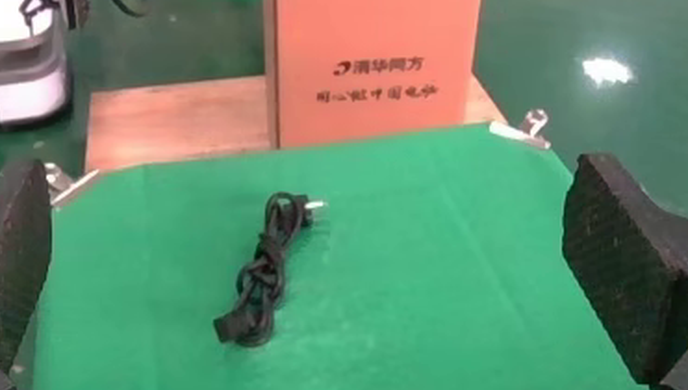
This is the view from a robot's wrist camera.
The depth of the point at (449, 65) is 166 centimetres.
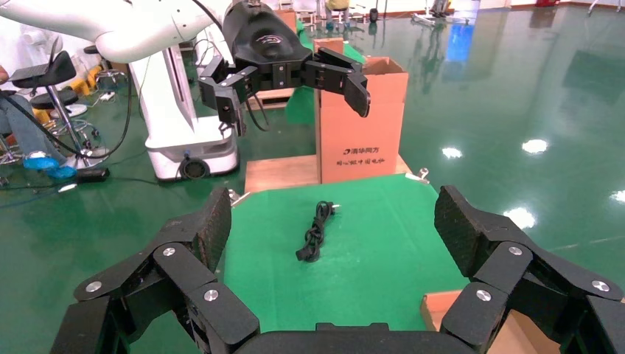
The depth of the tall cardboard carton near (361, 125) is 155 centimetres.
